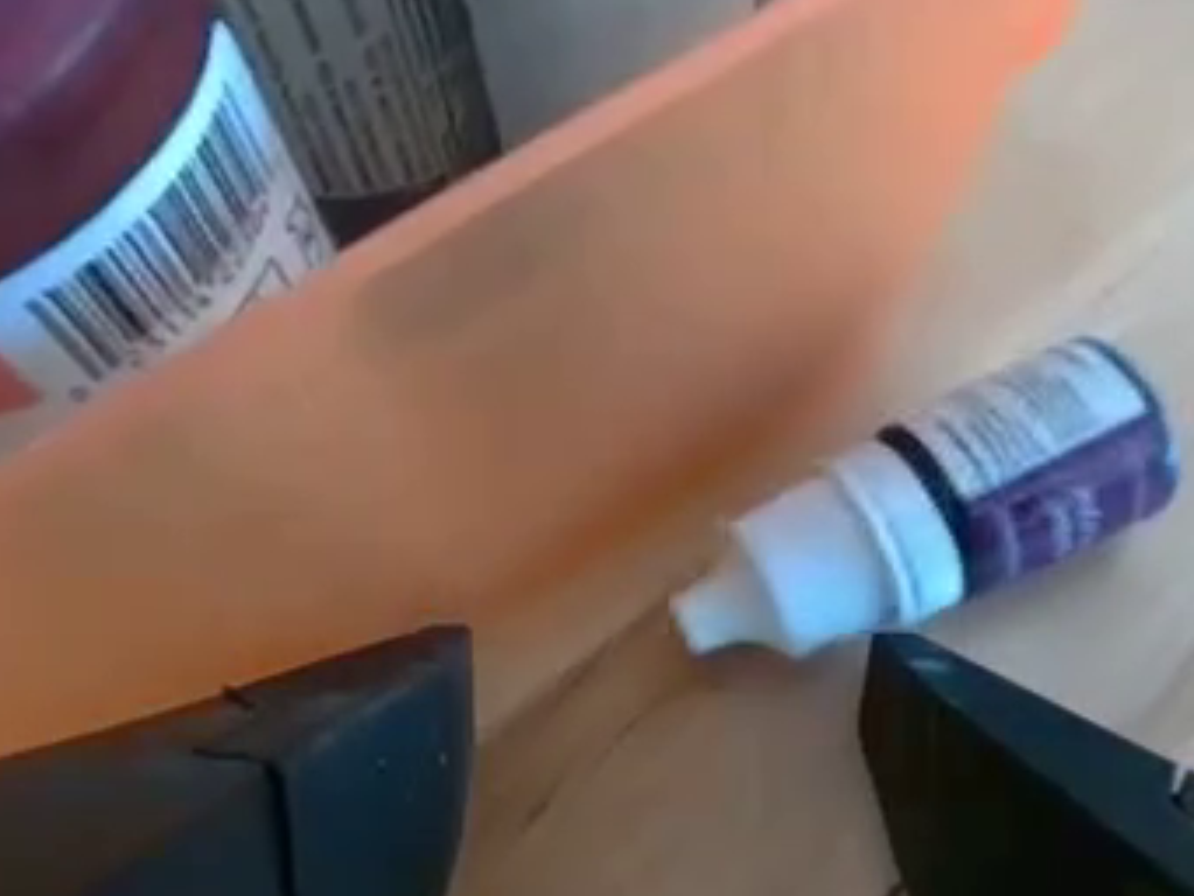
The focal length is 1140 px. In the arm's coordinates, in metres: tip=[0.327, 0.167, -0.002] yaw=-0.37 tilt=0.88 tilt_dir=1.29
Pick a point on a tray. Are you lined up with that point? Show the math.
Tray: at (593, 236)
Going straight down, the gripper lands at: (690, 696)
Gap right in the picture ≈ -0.004 m
Gap up in the picture ≈ 0.013 m
Picture right, in the arm's axes = (cos(yaw), sin(yaw)) = (cos(-0.37), sin(-0.37)) = (0.932, -0.362)
Picture up, in the arm's axes = (-sin(yaw), cos(yaw)) = (0.362, 0.932)
Move = gap right × picture right + gap up × picture up = -0.004 × (0.932, -0.362) + 0.013 × (0.362, 0.932) = (0.001, 0.014) m
Goal = tip + move = (0.327, 0.167) + (0.001, 0.014) = (0.328, 0.181) m
Distance to move = √(0.001² + 0.014²) = 0.014 m
Lined up (within 0.02 m)? 0.014 < 0.02, so yes
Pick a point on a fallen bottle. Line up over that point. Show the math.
Fallen bottle: at (943, 509)
Going straight down, the gripper lands at: (690, 696)
Gap right in the picture ≈ 0.024 m
Gap up in the picture ≈ 0.010 m
Picture right, in the arm's axes = (cos(yaw), sin(yaw)) = (cos(-0.37), sin(-0.37)) = (0.932, -0.362)
Picture up, in the arm's axes = (-sin(yaw), cos(yaw)) = (0.362, 0.932)
Move = gap right × picture right + gap up × picture up = 0.024 × (0.932, -0.362) + 0.010 × (0.362, 0.932) = (0.026, 0.001) m
Goal = tip + move = (0.327, 0.167) + (0.026, 0.001) = (0.353, 0.168) m
Distance to move = √(0.026² + 0.001²) = 0.026 m
Already lined up (within 0.02 m)? 0.026 ≥ 0.02, so no
